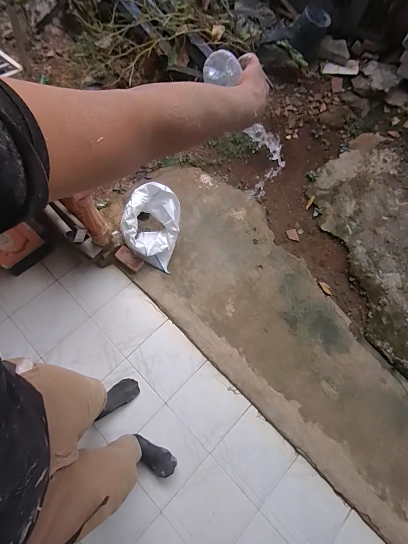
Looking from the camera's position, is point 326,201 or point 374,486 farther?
point 326,201

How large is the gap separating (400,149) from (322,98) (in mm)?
699

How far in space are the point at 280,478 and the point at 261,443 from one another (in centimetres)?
15.9

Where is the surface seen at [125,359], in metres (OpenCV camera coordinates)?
(-0.411, 0.455, 1.477)

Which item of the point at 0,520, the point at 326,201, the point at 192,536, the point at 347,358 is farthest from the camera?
the point at 326,201

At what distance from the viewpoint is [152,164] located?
1998 millimetres

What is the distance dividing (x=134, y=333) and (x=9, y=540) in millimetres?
1225

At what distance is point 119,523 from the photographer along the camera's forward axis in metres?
1.239

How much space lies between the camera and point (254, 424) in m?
1.382

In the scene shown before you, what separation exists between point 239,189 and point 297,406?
55.54 inches

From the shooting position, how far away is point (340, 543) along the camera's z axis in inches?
47.37

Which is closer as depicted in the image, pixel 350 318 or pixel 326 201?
pixel 350 318

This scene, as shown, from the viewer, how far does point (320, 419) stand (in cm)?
140.7

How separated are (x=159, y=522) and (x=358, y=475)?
0.917 metres

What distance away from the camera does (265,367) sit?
1.487 m

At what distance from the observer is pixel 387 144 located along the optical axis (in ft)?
6.809

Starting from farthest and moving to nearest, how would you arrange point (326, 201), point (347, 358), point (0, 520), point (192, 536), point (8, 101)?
point (326, 201)
point (347, 358)
point (192, 536)
point (0, 520)
point (8, 101)

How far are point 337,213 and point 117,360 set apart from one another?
1.641m

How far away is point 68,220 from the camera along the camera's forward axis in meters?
1.421

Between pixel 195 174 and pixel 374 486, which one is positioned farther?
pixel 195 174

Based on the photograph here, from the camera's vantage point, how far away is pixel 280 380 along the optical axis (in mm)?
1465

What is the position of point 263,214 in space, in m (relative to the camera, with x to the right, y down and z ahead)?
(0.403, -0.385, 1.904)

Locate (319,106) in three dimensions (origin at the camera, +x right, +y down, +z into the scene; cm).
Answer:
(88.7, -127.6, 217.7)
